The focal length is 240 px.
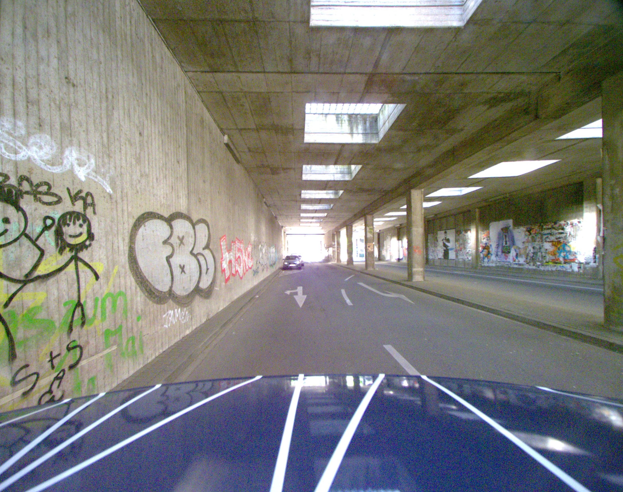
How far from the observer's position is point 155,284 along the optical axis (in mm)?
3378

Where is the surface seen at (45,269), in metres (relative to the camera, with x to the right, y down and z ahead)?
(-2.25, 0.20, 1.90)

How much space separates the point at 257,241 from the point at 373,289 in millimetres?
6036

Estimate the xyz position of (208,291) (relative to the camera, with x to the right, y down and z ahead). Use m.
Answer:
(-2.43, 1.07, 5.41)

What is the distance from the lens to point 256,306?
7.52m

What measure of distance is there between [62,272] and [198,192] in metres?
3.22

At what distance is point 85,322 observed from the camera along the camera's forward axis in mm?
2236

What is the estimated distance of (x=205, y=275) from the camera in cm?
521

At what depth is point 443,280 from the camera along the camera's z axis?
12.6 m

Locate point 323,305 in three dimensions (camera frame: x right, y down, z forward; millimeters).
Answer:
(334, 1891, 7521)

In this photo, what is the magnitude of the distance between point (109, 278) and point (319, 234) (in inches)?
1714

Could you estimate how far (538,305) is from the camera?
6.91 metres

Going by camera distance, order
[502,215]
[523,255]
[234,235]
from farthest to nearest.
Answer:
[502,215] > [523,255] > [234,235]

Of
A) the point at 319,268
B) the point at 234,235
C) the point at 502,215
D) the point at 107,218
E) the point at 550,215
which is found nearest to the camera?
the point at 107,218

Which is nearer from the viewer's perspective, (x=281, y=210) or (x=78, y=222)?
(x=78, y=222)

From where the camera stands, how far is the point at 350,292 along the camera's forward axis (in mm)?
9646

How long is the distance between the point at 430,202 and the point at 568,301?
34.0 ft

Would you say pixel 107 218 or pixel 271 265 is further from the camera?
pixel 271 265

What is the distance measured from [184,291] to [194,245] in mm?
964

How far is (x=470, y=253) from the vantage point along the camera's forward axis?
1924 cm

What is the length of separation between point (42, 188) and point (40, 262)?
623mm

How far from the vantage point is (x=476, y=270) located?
17.8 metres

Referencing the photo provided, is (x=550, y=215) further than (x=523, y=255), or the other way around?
(x=523, y=255)
